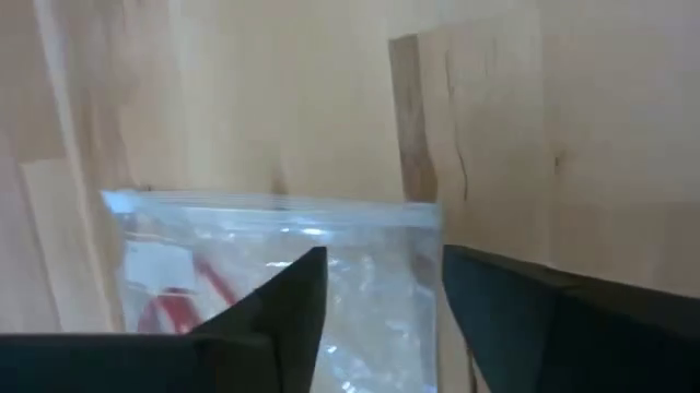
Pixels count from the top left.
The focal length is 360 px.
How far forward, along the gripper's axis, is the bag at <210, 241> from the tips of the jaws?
around 4.4 centimetres
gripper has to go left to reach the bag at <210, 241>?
yes
